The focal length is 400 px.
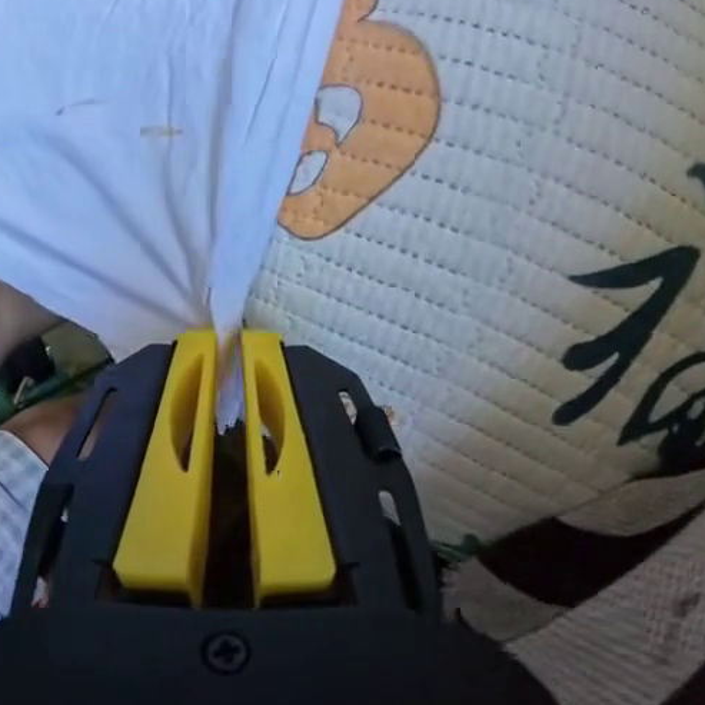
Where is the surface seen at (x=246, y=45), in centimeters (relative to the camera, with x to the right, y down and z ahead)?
(-2.7, -9.7, 10.2)

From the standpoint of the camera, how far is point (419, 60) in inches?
3.87

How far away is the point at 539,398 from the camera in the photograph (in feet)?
0.418

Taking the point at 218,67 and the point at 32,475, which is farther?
the point at 32,475

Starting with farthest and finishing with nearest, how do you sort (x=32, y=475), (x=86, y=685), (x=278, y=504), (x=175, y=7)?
1. (x=32, y=475)
2. (x=175, y=7)
3. (x=278, y=504)
4. (x=86, y=685)

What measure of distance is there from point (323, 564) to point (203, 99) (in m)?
0.139

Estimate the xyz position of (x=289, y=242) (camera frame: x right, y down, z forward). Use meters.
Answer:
(-0.021, -0.038, 0.135)

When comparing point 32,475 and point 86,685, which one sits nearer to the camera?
point 86,685

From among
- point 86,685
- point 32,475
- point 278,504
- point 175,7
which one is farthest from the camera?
point 32,475

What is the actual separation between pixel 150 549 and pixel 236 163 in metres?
0.115

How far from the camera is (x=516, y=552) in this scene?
15.5 centimetres

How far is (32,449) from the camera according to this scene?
0.762ft

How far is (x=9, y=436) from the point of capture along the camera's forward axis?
0.758 feet

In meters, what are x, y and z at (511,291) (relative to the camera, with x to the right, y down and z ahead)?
(0.048, -0.018, 0.118)

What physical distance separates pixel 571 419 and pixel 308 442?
9.3 centimetres

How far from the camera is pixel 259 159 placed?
119 mm

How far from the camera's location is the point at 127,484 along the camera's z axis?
0.064 meters

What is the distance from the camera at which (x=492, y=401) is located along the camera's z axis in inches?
5.26

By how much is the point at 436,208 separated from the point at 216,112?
7.8cm

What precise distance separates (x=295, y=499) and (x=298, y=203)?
9.5 centimetres

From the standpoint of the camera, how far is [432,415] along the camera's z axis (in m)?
0.143

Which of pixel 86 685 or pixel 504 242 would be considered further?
pixel 504 242

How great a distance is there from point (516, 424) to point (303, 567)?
9.7 centimetres
